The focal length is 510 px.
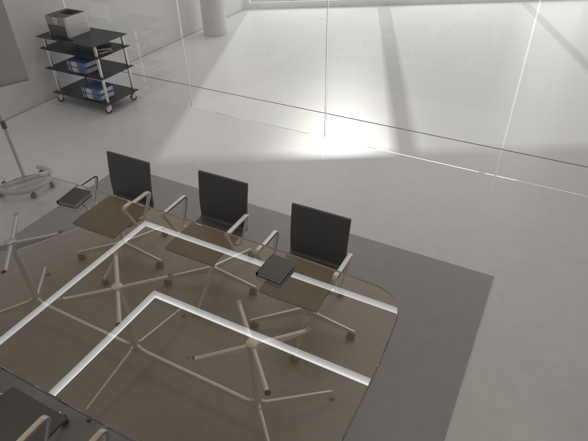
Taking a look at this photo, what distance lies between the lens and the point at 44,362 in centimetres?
248

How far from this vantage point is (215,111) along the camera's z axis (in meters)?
6.38

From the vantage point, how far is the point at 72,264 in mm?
3052

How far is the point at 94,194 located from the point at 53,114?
342cm

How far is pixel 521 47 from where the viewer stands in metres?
4.36

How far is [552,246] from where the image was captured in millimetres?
4220

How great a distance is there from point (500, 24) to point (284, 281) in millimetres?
3070

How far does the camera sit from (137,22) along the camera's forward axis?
6.19m

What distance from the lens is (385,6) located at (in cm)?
471

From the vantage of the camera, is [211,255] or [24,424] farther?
[211,255]

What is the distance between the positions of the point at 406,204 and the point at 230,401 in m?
2.95

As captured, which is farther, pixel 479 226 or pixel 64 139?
pixel 64 139

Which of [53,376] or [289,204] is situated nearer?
[53,376]

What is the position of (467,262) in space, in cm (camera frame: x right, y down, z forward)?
(139, 33, 409)

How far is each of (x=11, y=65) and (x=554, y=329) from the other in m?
4.85

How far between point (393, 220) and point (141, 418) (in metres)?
2.93

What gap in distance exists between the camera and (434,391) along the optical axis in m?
3.14

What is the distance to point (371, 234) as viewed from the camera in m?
4.39

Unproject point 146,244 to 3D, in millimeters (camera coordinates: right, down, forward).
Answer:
(-925, 153, 3187)

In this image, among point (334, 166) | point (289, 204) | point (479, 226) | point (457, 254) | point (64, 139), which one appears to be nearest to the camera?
point (457, 254)

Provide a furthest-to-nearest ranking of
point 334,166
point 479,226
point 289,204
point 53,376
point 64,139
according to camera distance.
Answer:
point 64,139
point 334,166
point 289,204
point 479,226
point 53,376

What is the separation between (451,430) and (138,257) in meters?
2.10

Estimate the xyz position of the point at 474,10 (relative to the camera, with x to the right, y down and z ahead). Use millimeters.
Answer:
(1551, -1807, 4374)
